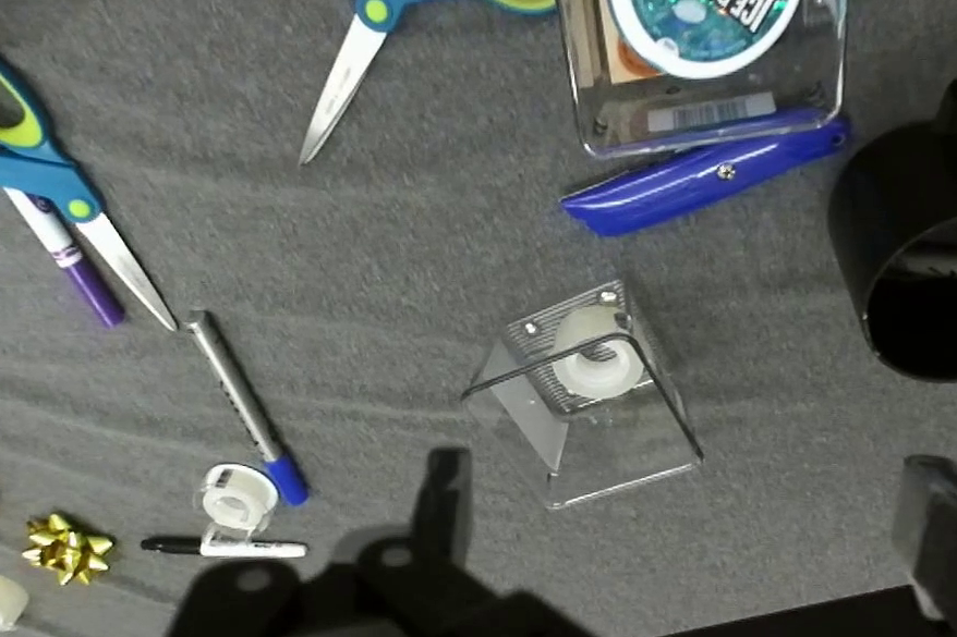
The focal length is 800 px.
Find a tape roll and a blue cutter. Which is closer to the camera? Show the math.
Tape roll: at (597, 366), depth ≈ 47.1 cm
Blue cutter: at (707, 176), depth ≈ 40.0 cm
Comparison: 40.0 < 47.1
Closer to the camera: blue cutter
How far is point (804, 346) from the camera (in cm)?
48.1
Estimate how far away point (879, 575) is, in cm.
61.4
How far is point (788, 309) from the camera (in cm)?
46.4
